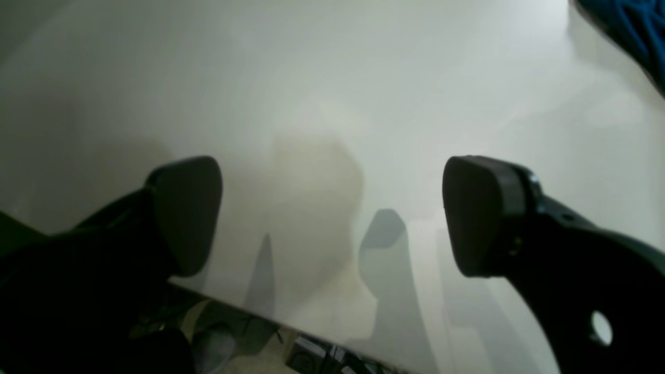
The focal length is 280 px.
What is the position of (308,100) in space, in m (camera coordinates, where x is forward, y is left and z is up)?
(0.181, 0.019, 0.057)

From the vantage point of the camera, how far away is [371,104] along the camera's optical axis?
177 mm

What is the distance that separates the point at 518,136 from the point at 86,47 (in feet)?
1.021

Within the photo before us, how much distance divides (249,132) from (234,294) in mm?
97

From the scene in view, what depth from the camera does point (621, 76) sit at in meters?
0.167

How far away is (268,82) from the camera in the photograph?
18.8 centimetres

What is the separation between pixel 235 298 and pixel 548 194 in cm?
17.9

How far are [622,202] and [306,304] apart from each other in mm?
175

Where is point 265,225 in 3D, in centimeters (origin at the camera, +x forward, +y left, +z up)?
(16.2, 4.1, -2.0)

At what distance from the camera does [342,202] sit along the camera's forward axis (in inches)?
6.37

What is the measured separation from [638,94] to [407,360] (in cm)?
20.2

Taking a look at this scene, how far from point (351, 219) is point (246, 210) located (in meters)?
0.062

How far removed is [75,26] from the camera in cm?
21.9

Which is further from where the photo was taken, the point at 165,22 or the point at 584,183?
the point at 165,22

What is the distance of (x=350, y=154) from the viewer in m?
0.169

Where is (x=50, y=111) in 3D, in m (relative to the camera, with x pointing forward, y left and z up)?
(0.197, 0.205, 0.056)

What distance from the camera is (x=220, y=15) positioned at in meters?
0.209

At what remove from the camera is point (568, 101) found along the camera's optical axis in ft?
0.545

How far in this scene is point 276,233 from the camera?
0.524 ft

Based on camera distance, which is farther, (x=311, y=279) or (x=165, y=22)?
(x=165, y=22)
